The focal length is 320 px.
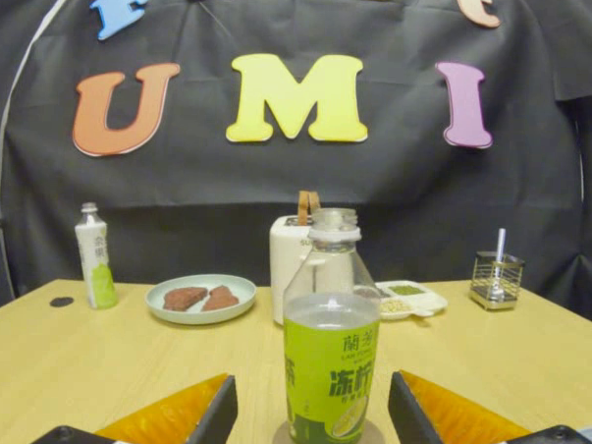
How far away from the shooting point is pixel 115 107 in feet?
2.187

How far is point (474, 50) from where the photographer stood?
68.7 cm

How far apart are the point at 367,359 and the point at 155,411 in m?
0.122

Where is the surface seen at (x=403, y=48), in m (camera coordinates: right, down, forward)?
(0.274, -0.549, 0.693)

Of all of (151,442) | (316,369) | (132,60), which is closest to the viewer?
(151,442)

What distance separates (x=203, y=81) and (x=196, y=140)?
7.25 inches

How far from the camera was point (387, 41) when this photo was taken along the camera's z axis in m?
0.692

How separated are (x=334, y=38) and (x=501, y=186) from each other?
0.631m

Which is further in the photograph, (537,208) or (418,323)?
(537,208)

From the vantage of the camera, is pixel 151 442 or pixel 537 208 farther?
pixel 537 208

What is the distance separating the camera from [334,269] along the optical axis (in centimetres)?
18.1

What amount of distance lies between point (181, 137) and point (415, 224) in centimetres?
60.3

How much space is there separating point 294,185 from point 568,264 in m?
0.912

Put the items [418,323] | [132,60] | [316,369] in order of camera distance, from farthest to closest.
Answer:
[132,60] → [418,323] → [316,369]

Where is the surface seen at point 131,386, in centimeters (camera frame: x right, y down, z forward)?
(-18.6, 19.7, 26.4)

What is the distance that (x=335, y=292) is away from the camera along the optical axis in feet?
0.570

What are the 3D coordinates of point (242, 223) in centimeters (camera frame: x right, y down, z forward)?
(-11.7, 0.2, 69.4)

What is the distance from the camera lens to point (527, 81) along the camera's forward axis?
697 mm

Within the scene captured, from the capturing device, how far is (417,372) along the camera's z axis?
300 mm

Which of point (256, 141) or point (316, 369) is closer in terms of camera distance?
point (316, 369)

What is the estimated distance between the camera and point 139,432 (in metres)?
0.077

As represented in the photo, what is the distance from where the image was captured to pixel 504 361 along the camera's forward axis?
0.292 meters

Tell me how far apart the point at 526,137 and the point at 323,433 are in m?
0.970
